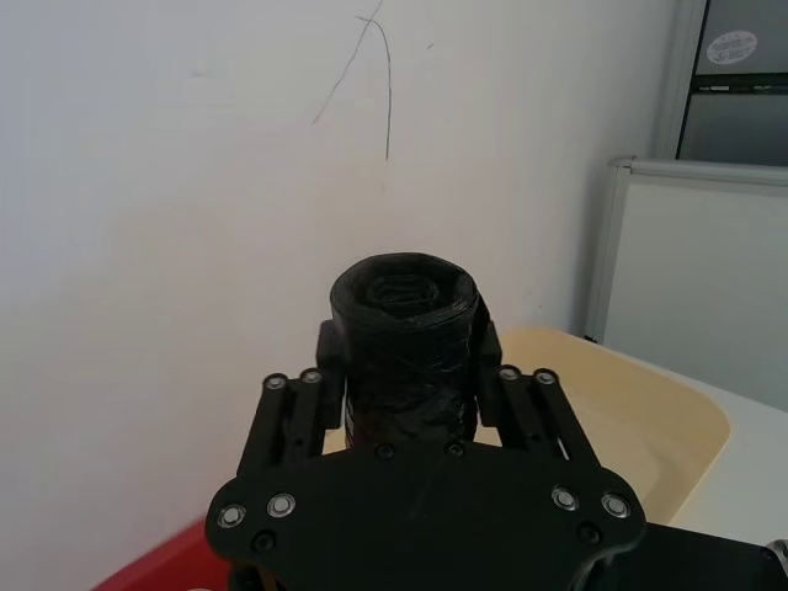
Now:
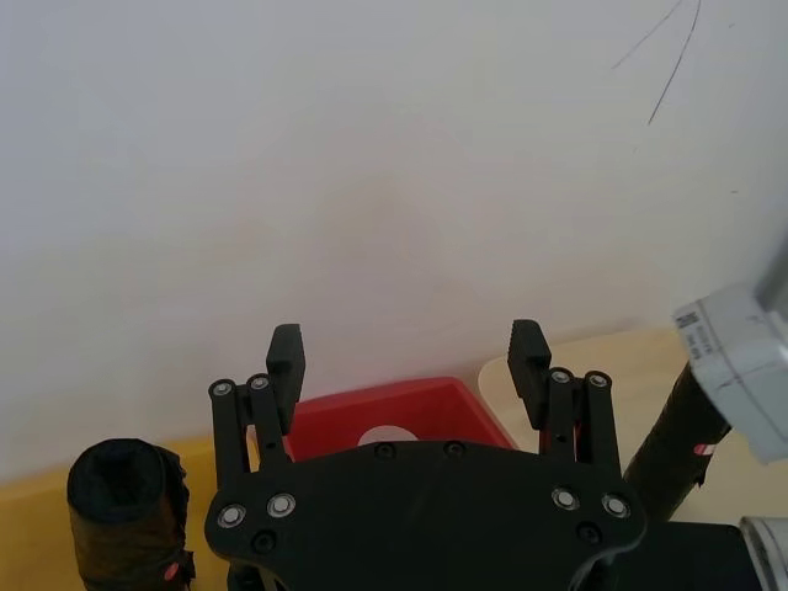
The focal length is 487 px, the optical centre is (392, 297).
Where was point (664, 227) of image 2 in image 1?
[450, 241]
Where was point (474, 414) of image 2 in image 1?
hidden
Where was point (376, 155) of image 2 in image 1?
[19, 301]
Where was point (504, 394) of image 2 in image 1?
hidden
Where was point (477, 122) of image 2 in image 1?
[158, 218]
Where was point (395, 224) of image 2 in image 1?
[95, 362]
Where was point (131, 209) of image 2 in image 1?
out of view
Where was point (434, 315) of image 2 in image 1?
[205, 431]
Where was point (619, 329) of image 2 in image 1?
hidden
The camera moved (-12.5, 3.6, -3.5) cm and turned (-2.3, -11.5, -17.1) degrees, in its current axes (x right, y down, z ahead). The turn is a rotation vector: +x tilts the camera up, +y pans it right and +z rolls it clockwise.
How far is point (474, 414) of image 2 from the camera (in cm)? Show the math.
Same point in image 1: hidden, so can't triangulate
Depth by eye ≈ 45.1 cm
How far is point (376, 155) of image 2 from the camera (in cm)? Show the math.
Same point in image 1: (19, 301)
Lens distortion: small
Without the rotation = (19, 301) rotated by (2.3, 11.5, 17.1) degrees = (168, 198)
Disparity in x = 168 - 376 = -208 px
Pixels from centre = 168 - 392 = -224 px
Depth = (focal length * move right - pixels from centre * move ahead) / disparity = (487 * (-12.5) - (-224) * (-3.5)) / (-208) = (-6087.5 - 784) / (-208) = -6871.5 / (-208) = 33.0 cm
